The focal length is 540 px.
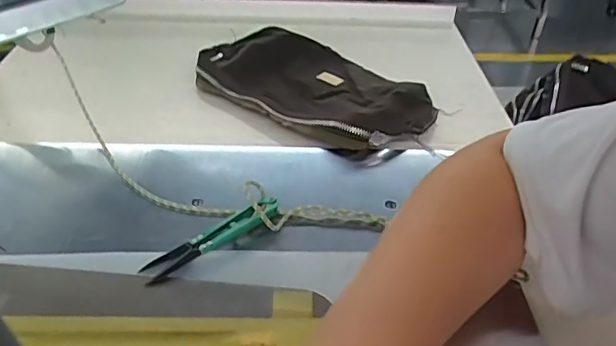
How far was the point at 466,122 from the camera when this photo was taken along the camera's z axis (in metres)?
0.550

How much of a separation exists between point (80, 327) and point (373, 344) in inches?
6.85

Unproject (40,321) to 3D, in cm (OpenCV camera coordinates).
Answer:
(-15.9, 8.8, 32.0)

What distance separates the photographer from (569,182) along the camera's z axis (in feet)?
0.969

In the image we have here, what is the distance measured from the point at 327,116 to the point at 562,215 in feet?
0.779

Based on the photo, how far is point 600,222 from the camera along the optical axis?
28.8 centimetres

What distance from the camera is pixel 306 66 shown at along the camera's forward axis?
0.602m

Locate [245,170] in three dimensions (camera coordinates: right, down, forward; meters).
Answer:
(-0.051, -0.002, 0.436)

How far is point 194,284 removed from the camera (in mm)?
350

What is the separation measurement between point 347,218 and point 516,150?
0.132 meters

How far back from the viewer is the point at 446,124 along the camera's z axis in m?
0.529

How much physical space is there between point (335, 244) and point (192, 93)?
26.5 cm

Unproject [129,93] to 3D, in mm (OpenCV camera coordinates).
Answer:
(-189, -84, 572)

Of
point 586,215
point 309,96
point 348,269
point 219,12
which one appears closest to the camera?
point 586,215

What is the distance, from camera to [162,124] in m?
0.548

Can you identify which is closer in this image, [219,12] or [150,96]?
[150,96]

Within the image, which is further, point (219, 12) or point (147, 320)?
point (219, 12)

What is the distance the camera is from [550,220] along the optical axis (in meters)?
0.307

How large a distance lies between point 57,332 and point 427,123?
1.133ft

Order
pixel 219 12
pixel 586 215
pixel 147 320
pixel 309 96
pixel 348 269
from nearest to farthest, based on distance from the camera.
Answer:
pixel 586 215 → pixel 147 320 → pixel 348 269 → pixel 309 96 → pixel 219 12

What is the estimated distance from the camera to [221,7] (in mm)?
794

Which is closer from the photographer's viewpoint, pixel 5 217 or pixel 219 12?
pixel 5 217

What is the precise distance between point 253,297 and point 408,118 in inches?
8.97
